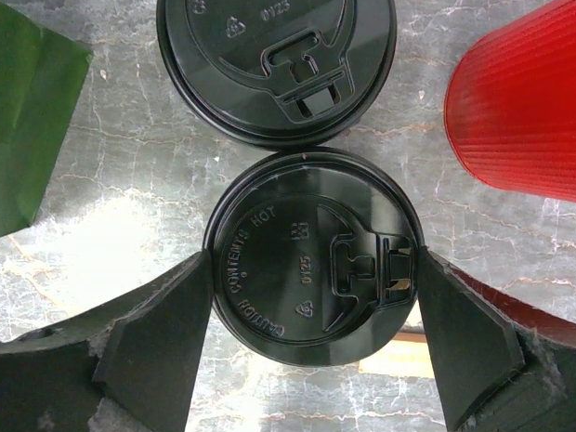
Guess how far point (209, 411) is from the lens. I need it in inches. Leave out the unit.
10.9
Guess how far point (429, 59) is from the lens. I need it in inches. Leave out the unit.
9.5
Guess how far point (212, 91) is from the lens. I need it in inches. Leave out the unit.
5.6
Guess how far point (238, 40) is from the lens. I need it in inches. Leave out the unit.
5.6
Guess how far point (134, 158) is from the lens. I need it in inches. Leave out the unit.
9.8
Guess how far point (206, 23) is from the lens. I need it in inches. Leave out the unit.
5.5
